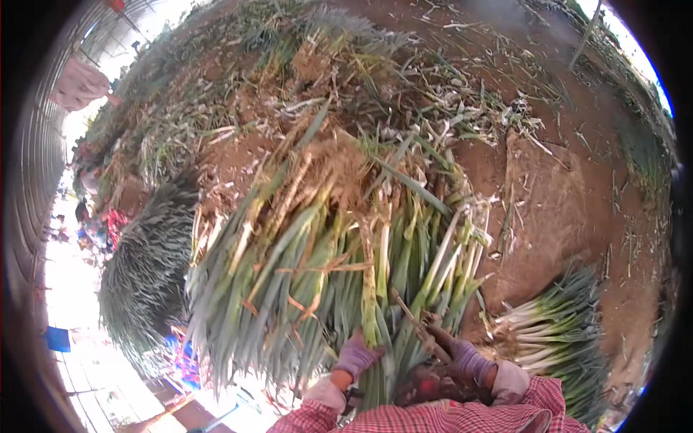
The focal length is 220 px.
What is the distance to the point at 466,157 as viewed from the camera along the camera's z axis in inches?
52.56

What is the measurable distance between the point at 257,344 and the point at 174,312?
177.7 cm

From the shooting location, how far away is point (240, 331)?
1.958 ft

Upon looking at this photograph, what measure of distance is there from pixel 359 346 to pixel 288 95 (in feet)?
6.318

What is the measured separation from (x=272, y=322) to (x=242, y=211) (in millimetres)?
398

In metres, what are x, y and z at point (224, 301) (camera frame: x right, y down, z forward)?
(-0.406, 0.258, 0.604)

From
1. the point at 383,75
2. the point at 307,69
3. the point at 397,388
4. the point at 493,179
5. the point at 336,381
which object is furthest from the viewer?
the point at 383,75

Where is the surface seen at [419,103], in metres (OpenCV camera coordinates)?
(0.544, -0.924, 1.485)

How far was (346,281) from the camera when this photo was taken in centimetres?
66.6

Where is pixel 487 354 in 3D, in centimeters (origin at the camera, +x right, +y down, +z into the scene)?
(83.0, 79.5, 95.8)

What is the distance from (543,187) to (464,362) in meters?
1.607

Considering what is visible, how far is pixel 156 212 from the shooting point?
4.611ft

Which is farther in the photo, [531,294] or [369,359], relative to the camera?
[531,294]

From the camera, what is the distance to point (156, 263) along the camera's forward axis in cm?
139.6

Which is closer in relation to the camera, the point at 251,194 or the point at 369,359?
the point at 369,359

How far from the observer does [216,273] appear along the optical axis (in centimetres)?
69.5

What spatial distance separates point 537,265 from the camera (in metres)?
1.036

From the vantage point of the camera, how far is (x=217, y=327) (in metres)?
0.602

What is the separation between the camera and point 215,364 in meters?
0.613

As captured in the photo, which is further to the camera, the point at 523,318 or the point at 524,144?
the point at 524,144

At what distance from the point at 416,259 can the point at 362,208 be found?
0.830ft

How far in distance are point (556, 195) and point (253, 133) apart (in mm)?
2597

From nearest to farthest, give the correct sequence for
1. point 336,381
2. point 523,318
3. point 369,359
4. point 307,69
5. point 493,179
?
point 336,381 → point 369,359 → point 523,318 → point 493,179 → point 307,69
